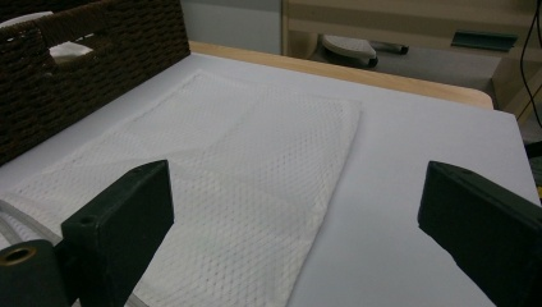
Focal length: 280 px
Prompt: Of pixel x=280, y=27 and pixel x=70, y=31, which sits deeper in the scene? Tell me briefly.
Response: Pixel x=280, y=27 sits farther back.

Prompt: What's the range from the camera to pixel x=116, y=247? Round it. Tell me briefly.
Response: 6 cm from the camera.

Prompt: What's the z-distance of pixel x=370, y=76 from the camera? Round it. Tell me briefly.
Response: Pixel x=370, y=76 sits about 45 cm away.

